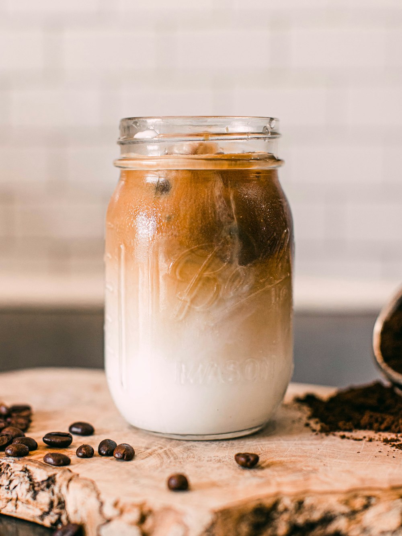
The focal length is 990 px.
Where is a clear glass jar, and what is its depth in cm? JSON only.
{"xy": [199, 278], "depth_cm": 39.8}
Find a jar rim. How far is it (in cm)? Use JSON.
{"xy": [196, 128], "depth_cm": 40.2}
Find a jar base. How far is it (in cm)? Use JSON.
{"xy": [208, 435], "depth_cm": 41.3}
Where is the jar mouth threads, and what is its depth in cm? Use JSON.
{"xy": [199, 136], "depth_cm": 40.3}
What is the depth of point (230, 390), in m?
0.406
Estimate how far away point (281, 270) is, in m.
0.416
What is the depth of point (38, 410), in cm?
46.0
